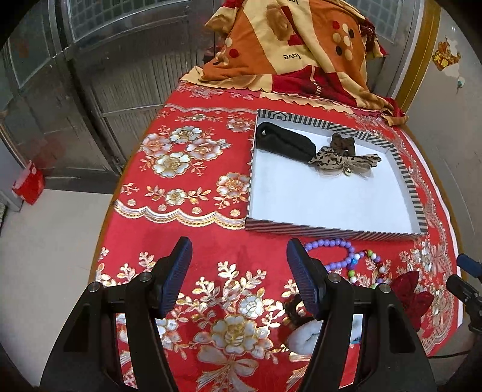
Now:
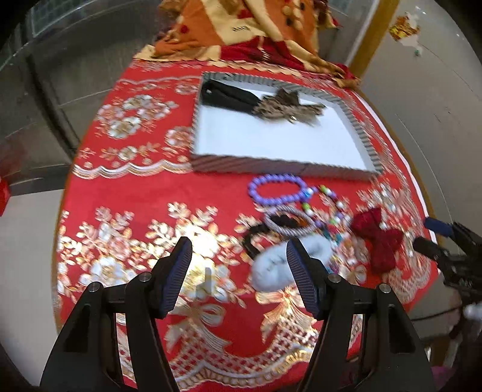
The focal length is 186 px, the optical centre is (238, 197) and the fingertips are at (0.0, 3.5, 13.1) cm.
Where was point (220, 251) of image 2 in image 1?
[264, 314]
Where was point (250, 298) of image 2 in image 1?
[283, 357]
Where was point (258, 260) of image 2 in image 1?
[300, 329]
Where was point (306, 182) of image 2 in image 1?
[354, 247]
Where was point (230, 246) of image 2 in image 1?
[275, 310]
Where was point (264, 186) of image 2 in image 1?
[314, 250]
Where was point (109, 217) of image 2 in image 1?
[152, 264]
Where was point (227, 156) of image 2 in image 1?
[284, 223]
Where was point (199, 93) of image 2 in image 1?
[254, 136]
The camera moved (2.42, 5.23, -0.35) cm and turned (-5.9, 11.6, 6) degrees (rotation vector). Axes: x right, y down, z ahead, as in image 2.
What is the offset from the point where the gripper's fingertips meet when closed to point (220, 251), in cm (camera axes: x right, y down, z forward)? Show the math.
Match in image 1: (264, 314)
Lens distortion: too large to triangulate
Depth by eye ≈ 20.0 cm
Right of the camera ≈ -2.0 cm
Down from the camera ≈ 6.0 cm
Offset = (right, down, depth) - fingertips = (-2.0, 6.0, 20.0) - (0.0, 3.5, 13.1) = (-2.0, 2.5, 6.9) cm
Would closing now pinch that exact spot? no
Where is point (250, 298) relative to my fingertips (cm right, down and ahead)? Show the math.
Match in image 1: (283, 357)
Lens distortion: too large to triangulate
Depth by eye ≈ 18.0 cm
Right of the camera ≈ 1.3 cm
Down from the camera ≈ 11.0 cm
Offset = (right, down, depth) - fingertips = (1.3, 11.0, 18.0) - (0.0, 3.5, 13.1) = (1.3, 7.5, 4.9) cm
Would closing now pinch that exact spot? no
